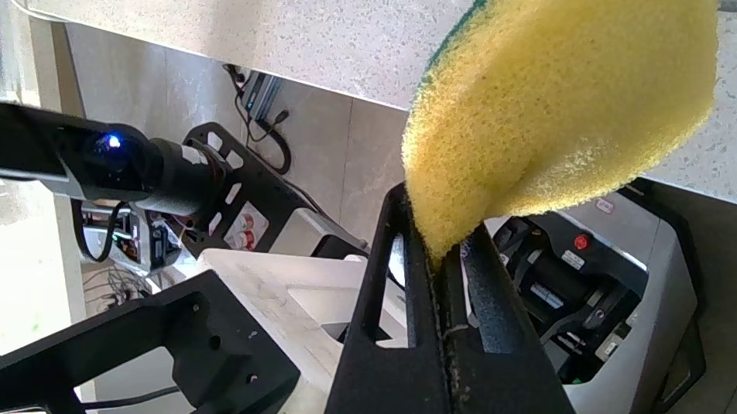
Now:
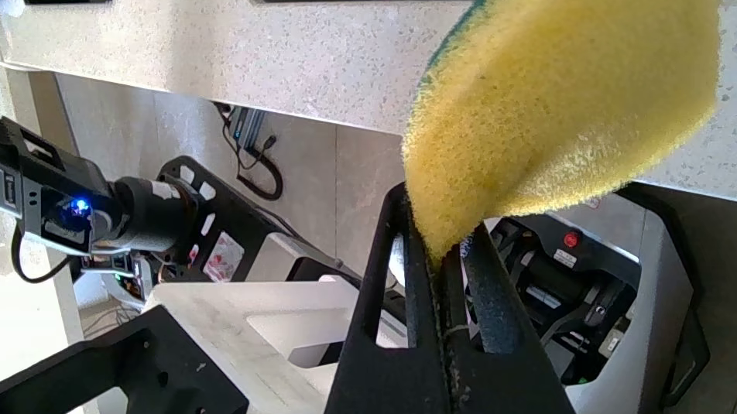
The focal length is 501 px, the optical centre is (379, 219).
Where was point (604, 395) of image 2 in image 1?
[596, 397]
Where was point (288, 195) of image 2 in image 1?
[295, 171]
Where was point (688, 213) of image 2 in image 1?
[699, 225]
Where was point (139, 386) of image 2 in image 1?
[187, 349]
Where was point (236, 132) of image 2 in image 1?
[248, 103]
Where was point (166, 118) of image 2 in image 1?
[177, 81]
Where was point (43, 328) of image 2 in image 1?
[43, 281]
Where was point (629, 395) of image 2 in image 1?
[622, 399]
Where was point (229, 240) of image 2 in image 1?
[254, 211]
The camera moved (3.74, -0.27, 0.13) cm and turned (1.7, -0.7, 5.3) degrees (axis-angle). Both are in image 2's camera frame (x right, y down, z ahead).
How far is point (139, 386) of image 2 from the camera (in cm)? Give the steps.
Same point in image 1: (187, 349)
Lens distortion: small
Corrected for the turn = (187, 349) rotated by (-1.7, 0.7, -5.3) degrees = (206, 381)
Parallax in x = 206 - 139 = 67 px
Pixels from centre = 206 - 379 = -173 px
Depth = (focal length * move right - pixels from centre * move ahead) / parallax = (501 * 3.74 - (-173) * 0.13) / 67 = (1873.74 - (-22.49)) / 67 = 1896.23 / 67 = 28.3 cm
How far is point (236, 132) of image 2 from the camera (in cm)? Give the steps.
Same point in image 1: (248, 103)
Lens distortion: small
Corrected for the turn = (248, 103) rotated by (-1.7, 0.7, -5.3) degrees = (246, 131)
Parallax in x = 246 - 236 = 10 px
Pixels from centre = 246 - 379 = -133 px
Depth = (focal length * move right - pixels from centre * move ahead) / parallax = (501 * 3.74 - (-133) * 0.13) / 10 = (1873.74 - (-17.29)) / 10 = 1891.03 / 10 = 189.1 cm
